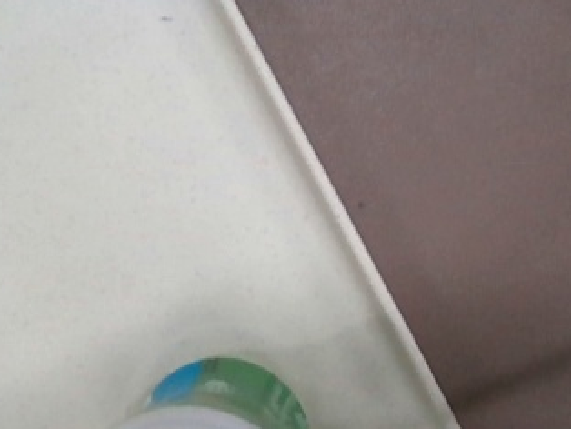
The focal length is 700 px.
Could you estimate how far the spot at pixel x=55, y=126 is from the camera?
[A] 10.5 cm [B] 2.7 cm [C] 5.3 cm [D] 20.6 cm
D
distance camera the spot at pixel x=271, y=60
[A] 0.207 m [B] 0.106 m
A
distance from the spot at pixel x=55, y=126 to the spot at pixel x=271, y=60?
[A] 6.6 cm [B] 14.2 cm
A
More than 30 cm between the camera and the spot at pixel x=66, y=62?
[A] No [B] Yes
A
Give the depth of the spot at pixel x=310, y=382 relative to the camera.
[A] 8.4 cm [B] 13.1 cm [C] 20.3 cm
C
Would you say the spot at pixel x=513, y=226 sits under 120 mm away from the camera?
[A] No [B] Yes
A
